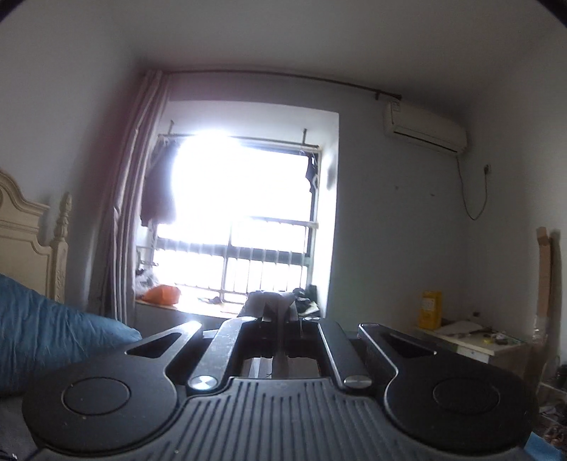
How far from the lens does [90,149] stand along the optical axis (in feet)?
4.52

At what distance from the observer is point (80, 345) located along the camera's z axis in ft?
2.30

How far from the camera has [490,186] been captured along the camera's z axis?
5.009 feet

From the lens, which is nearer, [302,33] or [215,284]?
[302,33]

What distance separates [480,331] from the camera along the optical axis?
4.153 feet

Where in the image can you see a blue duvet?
[52,330]

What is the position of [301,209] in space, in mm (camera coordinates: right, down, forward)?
(187, -335, 2571)

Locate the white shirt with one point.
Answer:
(278, 306)

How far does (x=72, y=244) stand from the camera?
1.32 meters

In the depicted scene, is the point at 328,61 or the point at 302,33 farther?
the point at 328,61

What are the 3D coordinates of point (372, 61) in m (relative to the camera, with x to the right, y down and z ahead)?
(0.701, -1.413, 1.597)

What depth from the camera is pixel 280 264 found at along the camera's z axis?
2.49m

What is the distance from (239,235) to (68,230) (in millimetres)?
1566

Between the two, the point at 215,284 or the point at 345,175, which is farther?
the point at 215,284

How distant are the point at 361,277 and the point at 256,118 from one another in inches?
61.35

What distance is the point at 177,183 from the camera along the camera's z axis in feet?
6.75

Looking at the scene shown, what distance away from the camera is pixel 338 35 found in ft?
4.62

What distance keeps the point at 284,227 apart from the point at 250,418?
2.51 m

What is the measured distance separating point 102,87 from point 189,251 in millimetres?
1701
